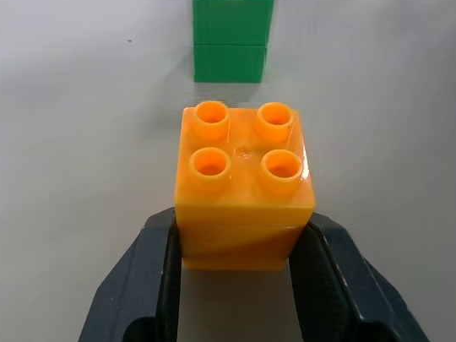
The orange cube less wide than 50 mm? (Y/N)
Y.

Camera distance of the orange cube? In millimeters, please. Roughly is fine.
Around 78 mm.

